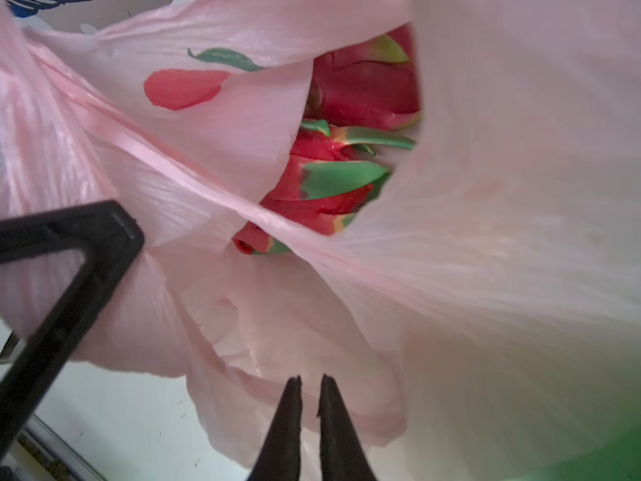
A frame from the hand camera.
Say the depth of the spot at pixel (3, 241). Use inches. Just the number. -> 2.4
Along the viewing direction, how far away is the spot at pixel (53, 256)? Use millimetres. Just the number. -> 70
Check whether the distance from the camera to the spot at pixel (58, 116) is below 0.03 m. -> no
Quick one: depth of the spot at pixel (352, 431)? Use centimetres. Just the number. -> 7.0
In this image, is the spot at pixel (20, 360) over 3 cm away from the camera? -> yes
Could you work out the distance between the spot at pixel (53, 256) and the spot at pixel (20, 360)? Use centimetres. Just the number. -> 2.4
